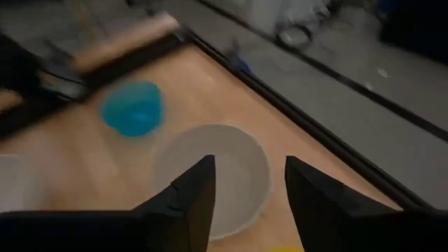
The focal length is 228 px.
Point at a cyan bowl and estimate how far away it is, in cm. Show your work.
Location: (134, 110)
Endpoints: (101, 114), (163, 106)
Span in the image = √((163 - 101)² + (114 - 106)²) = 63 px
Physical span ≈ 11.2 cm
Depth = focal length · physical span / span in the image = 228 · 11.2 / 63 = 40.5 cm
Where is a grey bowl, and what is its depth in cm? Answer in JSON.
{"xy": [241, 174], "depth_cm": 36.6}
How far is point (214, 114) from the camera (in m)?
0.435
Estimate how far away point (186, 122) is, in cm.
42.6
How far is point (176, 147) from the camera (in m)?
0.395
